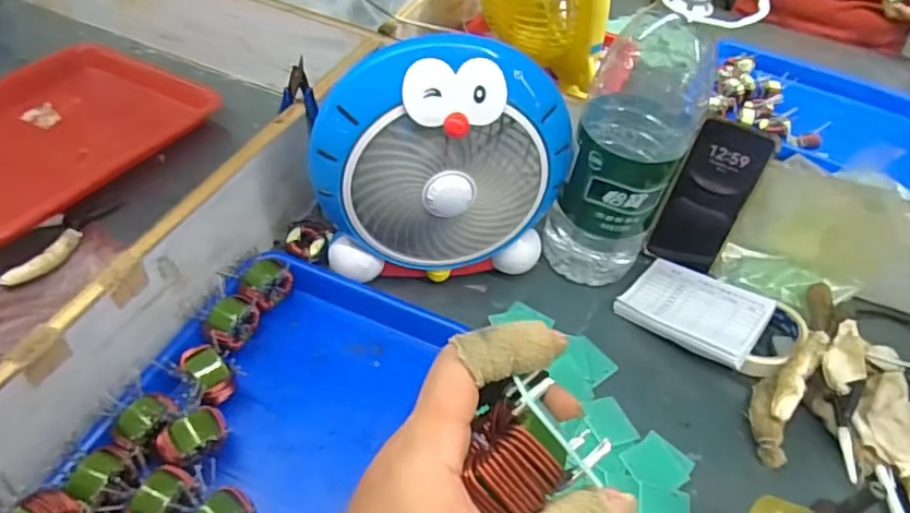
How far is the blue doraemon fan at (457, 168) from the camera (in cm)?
58.2
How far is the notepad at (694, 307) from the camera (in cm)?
64.5
